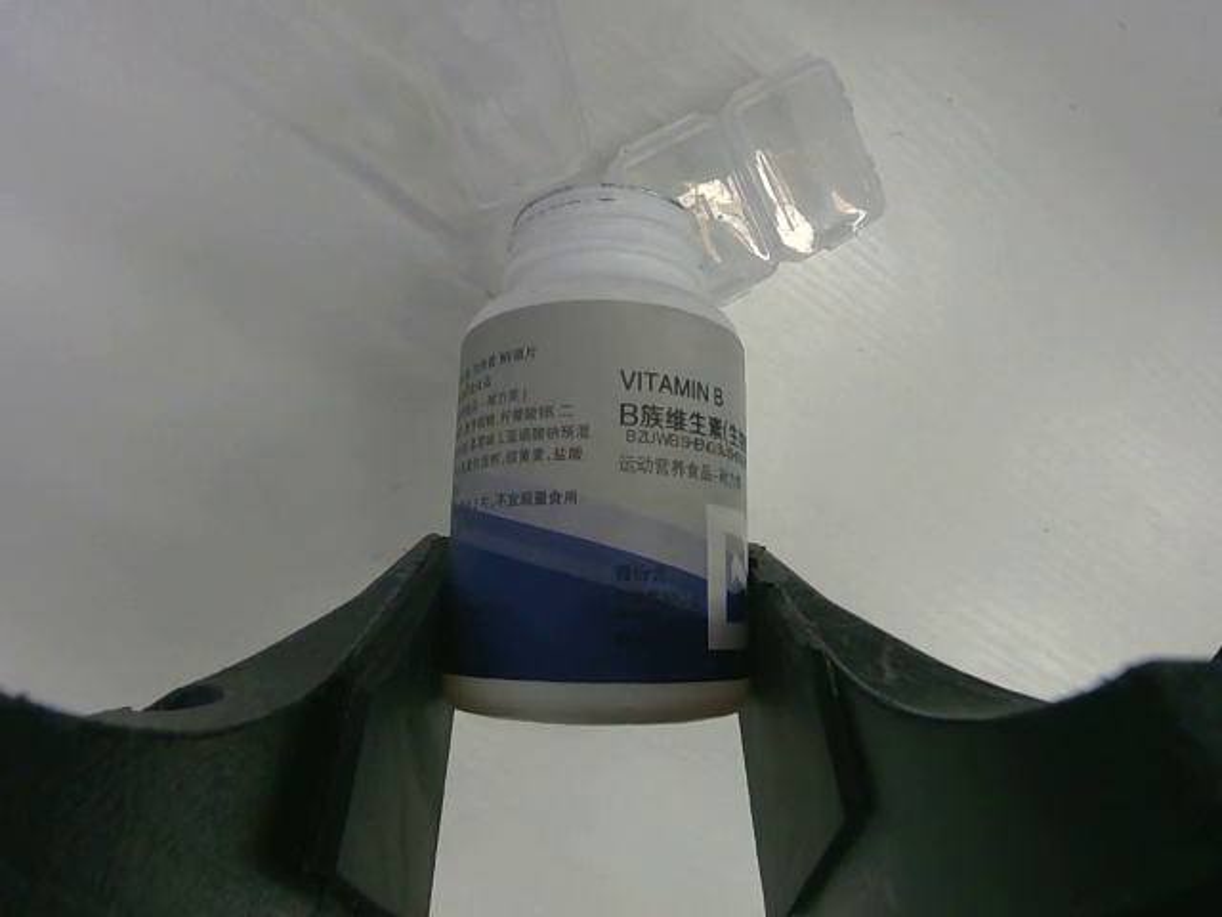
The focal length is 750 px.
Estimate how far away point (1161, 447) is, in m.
0.23
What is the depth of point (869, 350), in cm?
20.4
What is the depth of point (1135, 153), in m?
0.21
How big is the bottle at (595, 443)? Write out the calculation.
True size ≈ 8.3 cm
Endpoints: (595, 186), (595, 723)
Apparent size = 723 − 186 = 537 px
